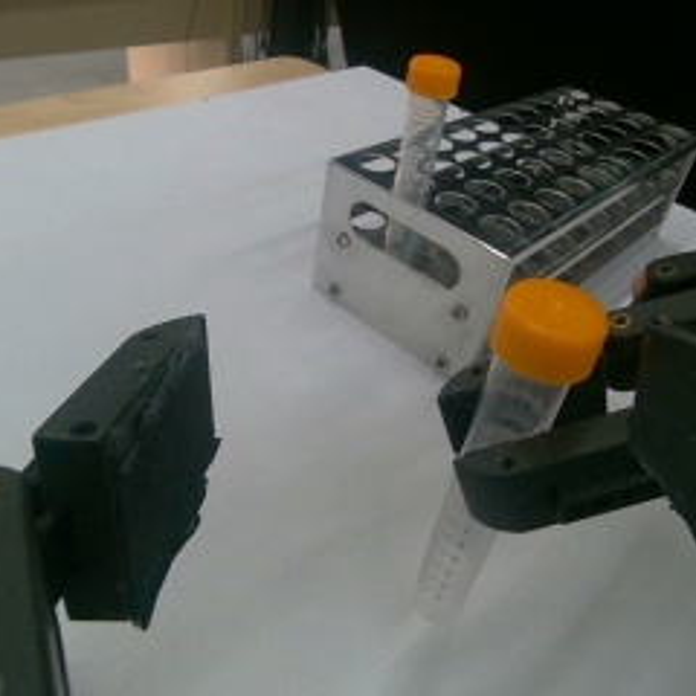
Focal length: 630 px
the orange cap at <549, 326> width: 0.019 meters
